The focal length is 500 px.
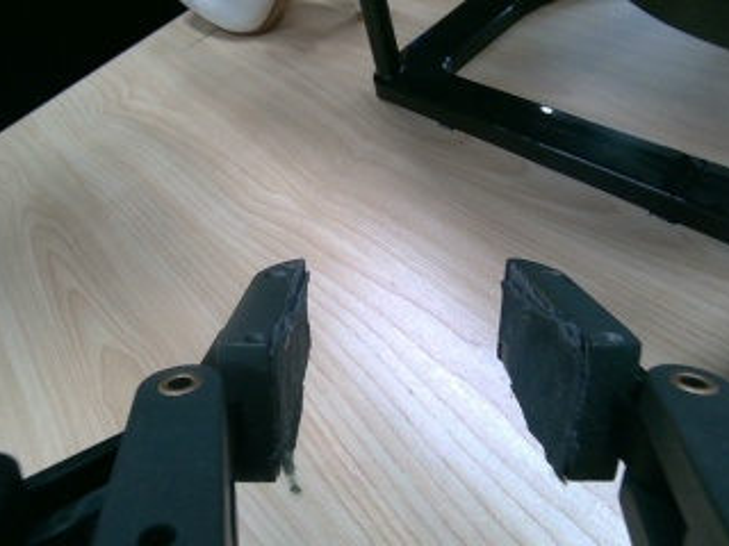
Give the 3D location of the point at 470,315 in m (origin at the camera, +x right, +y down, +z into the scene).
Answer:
(0.047, 0.019, 0.218)

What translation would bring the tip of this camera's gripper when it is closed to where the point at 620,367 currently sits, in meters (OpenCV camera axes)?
(0.027, 0.007, -0.043)

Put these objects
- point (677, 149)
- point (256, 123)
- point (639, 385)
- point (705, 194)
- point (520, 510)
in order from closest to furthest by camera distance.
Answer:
1. point (639, 385)
2. point (520, 510)
3. point (705, 194)
4. point (677, 149)
5. point (256, 123)

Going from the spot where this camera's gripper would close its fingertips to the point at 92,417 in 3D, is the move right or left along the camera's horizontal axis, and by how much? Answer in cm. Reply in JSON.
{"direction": "left", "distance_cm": 14.2}

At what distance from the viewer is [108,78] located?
462 millimetres

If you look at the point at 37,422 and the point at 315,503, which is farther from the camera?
the point at 37,422

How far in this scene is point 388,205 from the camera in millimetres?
270

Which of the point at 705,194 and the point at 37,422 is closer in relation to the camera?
the point at 705,194

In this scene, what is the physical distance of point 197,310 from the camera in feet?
0.861

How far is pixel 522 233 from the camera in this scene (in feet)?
0.774

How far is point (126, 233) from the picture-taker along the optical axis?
12.49 inches

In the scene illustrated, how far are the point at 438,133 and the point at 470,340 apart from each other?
0.139 meters

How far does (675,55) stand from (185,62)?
377 millimetres

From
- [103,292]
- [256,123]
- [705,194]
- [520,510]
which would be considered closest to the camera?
[520,510]

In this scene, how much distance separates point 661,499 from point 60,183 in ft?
1.390

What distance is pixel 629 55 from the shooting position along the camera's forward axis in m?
0.289

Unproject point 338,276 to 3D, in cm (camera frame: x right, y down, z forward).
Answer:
(-1.3, 0.2, 25.0)

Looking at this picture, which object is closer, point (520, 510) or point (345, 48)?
point (520, 510)

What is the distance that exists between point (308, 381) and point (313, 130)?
178 mm

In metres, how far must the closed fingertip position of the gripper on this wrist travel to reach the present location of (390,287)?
0.126

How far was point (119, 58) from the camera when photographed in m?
0.483

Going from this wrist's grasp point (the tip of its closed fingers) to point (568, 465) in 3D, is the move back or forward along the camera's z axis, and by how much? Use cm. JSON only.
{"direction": "back", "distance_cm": 3.6}

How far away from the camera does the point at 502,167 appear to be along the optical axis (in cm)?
26.4

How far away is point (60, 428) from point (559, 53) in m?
0.351

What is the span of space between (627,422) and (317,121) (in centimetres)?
29.8

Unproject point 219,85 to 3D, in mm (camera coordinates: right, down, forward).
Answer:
(-116, -151, 398)

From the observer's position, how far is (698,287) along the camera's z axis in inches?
7.80
